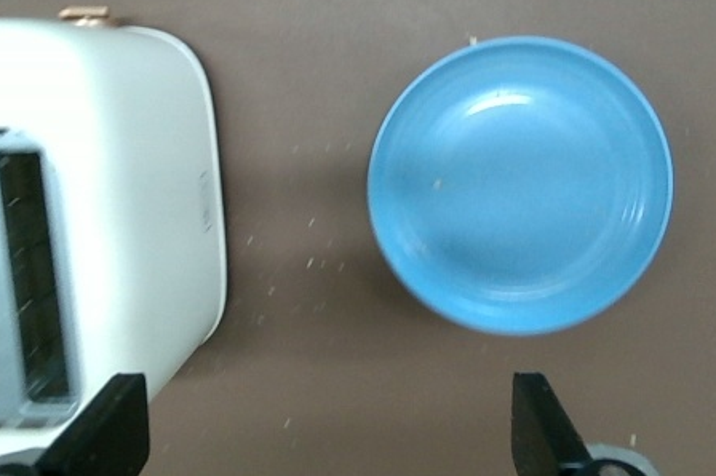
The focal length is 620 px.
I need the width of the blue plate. ~19.7 centimetres.
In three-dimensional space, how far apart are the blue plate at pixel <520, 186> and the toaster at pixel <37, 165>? ~29.4 centimetres.
